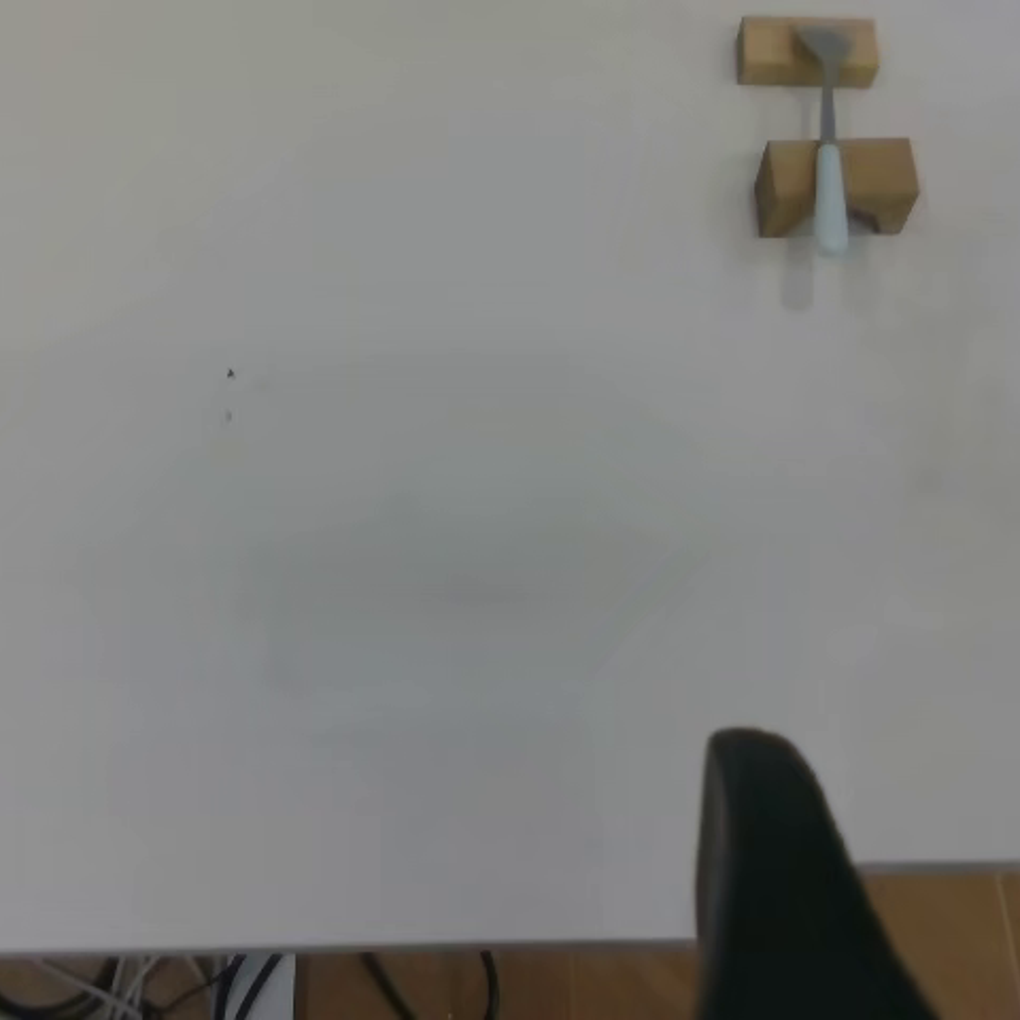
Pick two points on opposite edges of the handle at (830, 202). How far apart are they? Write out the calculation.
Actual size ≈ 5.0 cm
Edge pixels: (830, 143), (830, 256)
Size in the image = 256 - 143 = 113 px
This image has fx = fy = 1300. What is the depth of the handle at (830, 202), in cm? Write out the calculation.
Depth = focal length * actual size / size in the image = 1300 * 5.0 / 113 = 57.5 cm
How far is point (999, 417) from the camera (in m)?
0.54
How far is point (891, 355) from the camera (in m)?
0.55
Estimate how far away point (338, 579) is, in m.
0.52
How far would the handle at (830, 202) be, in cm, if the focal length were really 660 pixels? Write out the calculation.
Depth = focal length * actual size / size in the image = 660 * 5.0 / 113 = 29.2 cm
